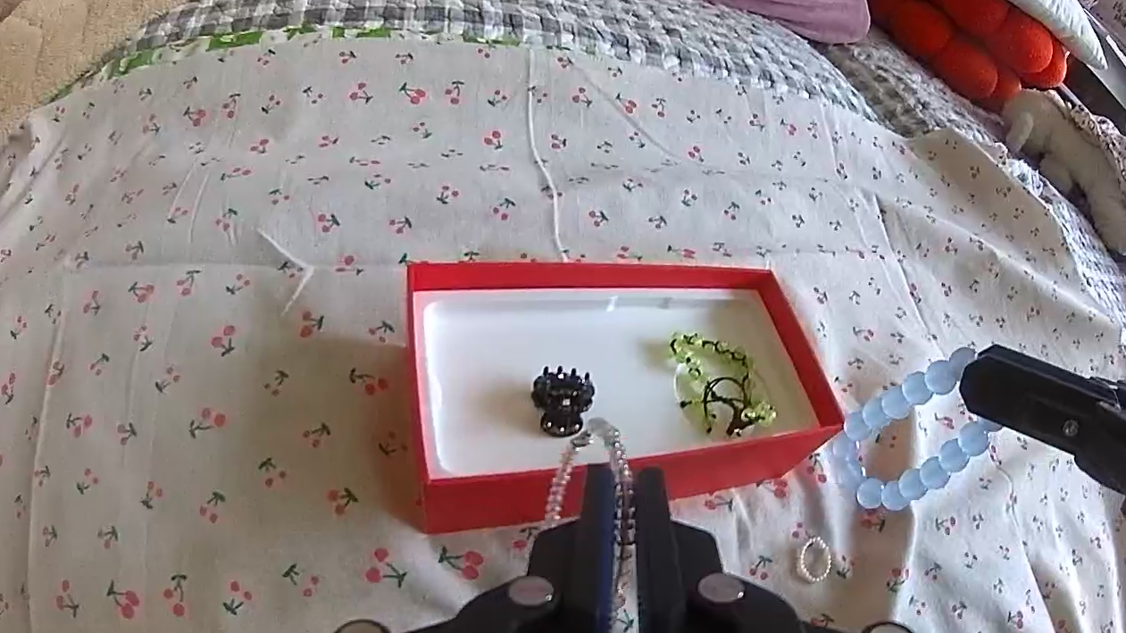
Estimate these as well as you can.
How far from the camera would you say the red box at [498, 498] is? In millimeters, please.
Somewhere near 181 mm.
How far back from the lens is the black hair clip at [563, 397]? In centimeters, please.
20.1 cm, roughly.
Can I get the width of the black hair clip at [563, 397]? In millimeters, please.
Maybe 22 mm.
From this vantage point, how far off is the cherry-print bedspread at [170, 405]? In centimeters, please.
18.0 cm from the camera.
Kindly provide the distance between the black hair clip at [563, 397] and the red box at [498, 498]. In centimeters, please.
Close to 4.4 cm.
